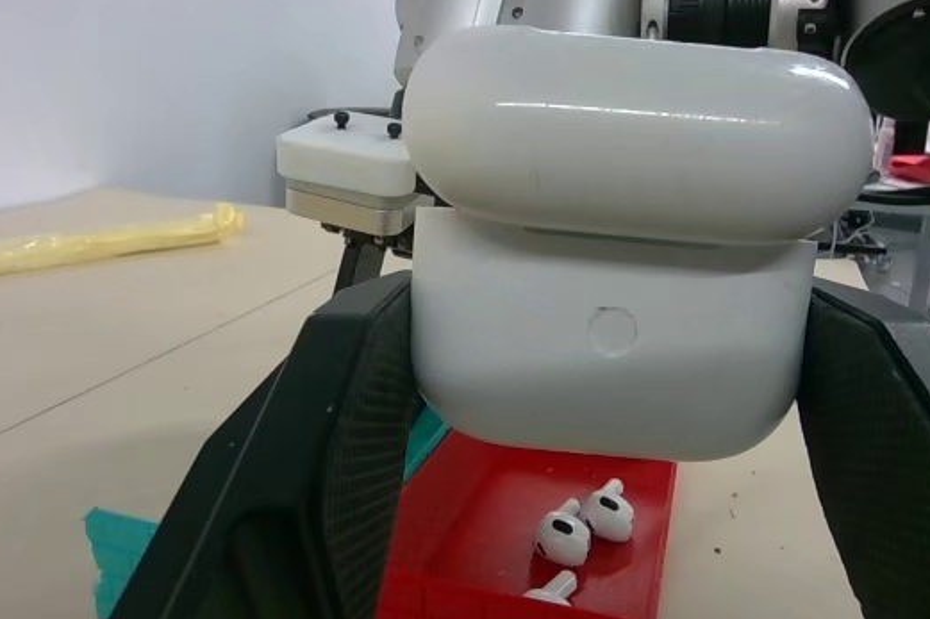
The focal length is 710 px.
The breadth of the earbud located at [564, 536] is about 1.8 centimeters.
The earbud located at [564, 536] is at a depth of 23.6 centimeters.
